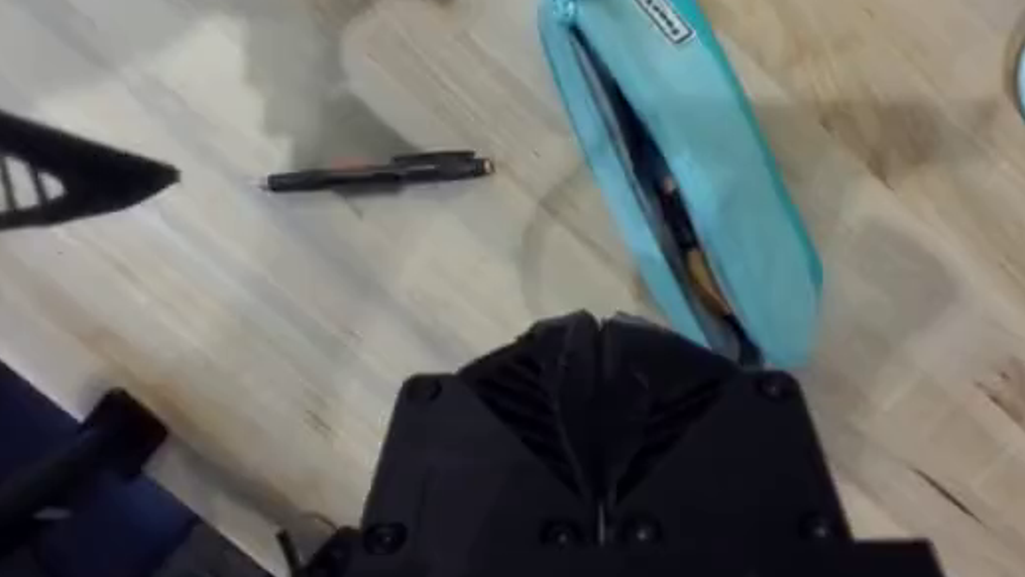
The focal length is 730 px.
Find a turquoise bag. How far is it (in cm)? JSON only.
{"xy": [675, 145], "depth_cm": 31.3}
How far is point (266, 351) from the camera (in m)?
0.453
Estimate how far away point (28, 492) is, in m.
0.390
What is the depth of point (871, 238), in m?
0.403
